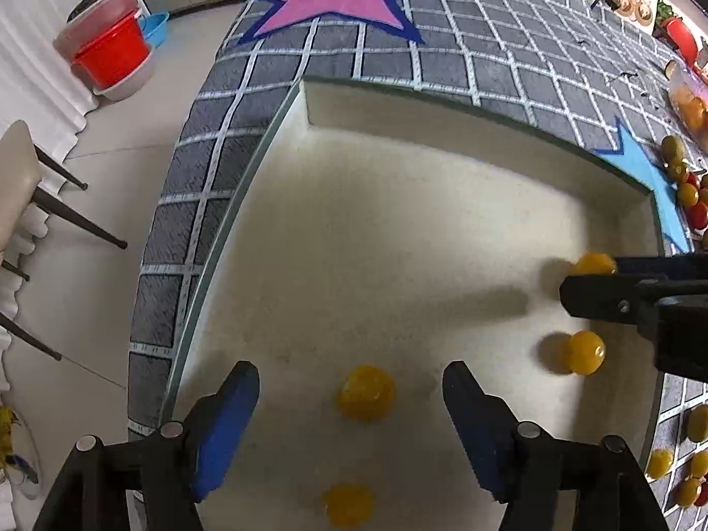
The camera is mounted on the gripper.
> To move the yellow cherry tomato at (584, 352) away from the middle of the image, do I slide it right or left?
right
> Turning the picture a quarter turn clockwise, is the yellow cherry tomato at (584, 352) then below or above the yellow fruit at (368, 389)?
below
